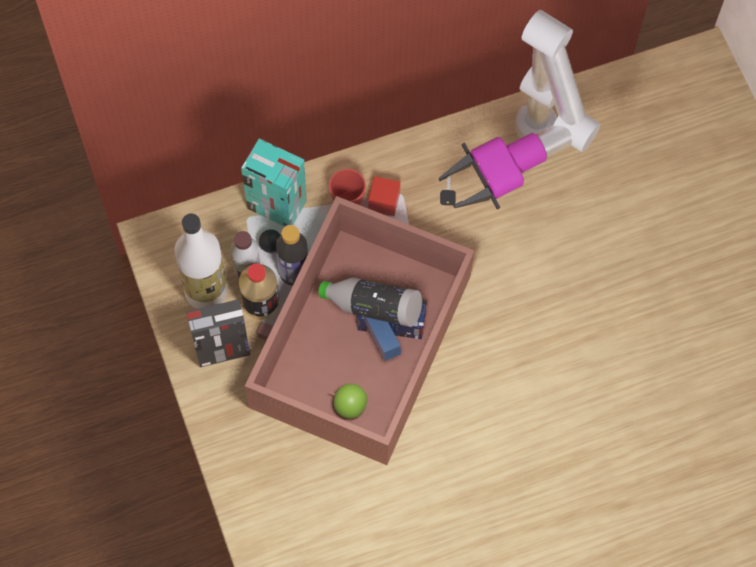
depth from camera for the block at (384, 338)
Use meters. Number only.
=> 2.97
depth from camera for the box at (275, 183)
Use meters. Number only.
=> 3.00
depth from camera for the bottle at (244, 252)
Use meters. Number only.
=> 3.01
